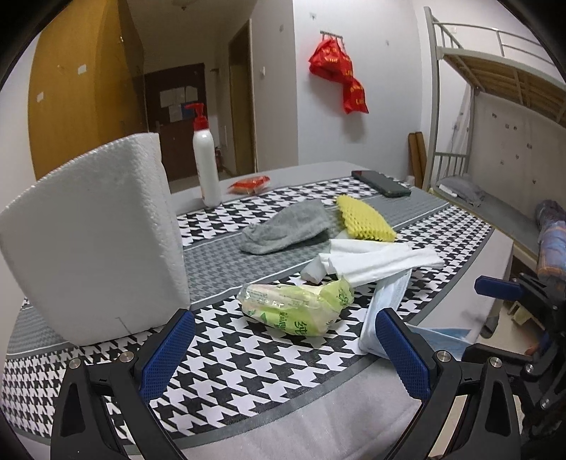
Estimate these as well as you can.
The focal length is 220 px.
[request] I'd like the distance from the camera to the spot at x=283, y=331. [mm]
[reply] about 164 mm
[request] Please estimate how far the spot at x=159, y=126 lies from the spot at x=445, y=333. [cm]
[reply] about 401.2 cm
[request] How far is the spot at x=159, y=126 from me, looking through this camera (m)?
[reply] about 2.771 m
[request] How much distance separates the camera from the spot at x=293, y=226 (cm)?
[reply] about 29.6 cm
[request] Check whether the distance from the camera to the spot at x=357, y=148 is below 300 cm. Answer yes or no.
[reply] yes
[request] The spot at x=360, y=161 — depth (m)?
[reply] about 1.674 m
